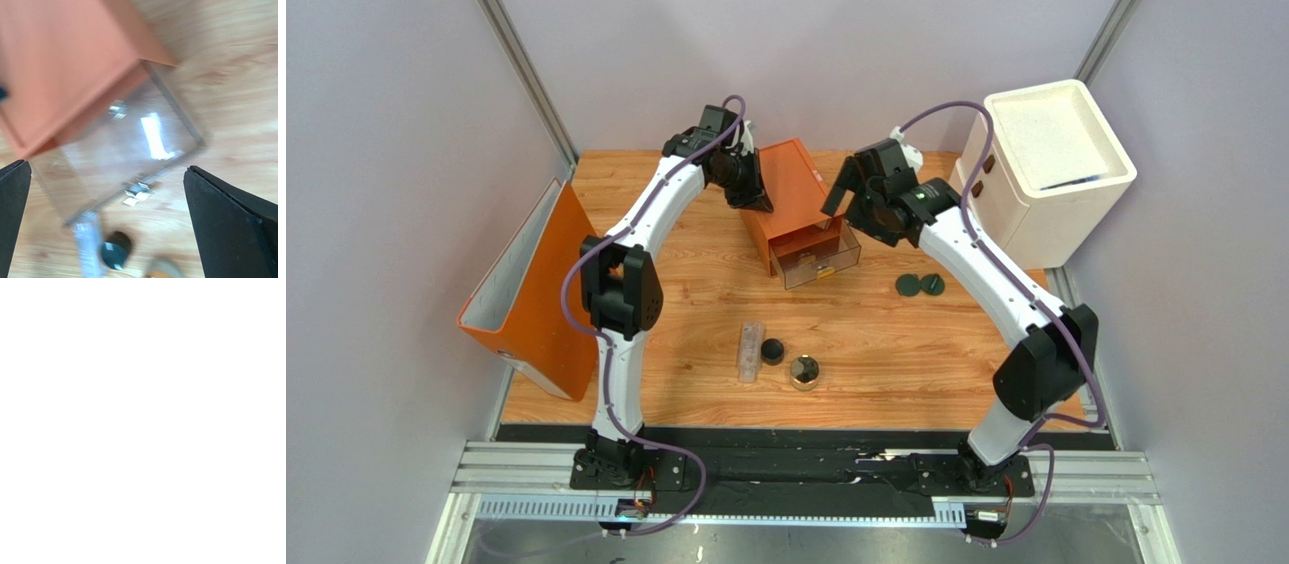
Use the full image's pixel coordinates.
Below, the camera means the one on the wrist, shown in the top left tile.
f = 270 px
Input: farther from camera: the point at (80, 65) or the point at (222, 247)? Tell me briefly.
Output: The point at (80, 65) is the farther one.
Input: Give me the range from the camera to the point at (91, 60). Answer in m. Tell me briefly.
Output: That's 0.21 metres.
Input: Which sits closer to the camera, the point at (252, 76) or the point at (249, 246), in this frame? Tell me briefly.
Output: Should be the point at (249, 246).
Input: Pick the farther one: the point at (189, 265) or the point at (4, 12). Tell me briefly.
Output: That would be the point at (189, 265).
Input: How far apart are the point at (189, 265) and the point at (80, 65) in real space, point to point in m? Tell me briefly.
Output: Looks like 0.31 metres.
Input: In three-dimensional space, how far apart are the point at (4, 12) and the point at (222, 247) in m? Tell me briefly.
Output: Best guess: 0.26 metres.
Input: For the log: distance between the point at (91, 60) and the point at (252, 76) in m? Tell me briefly.
Output: roughly 0.19 metres
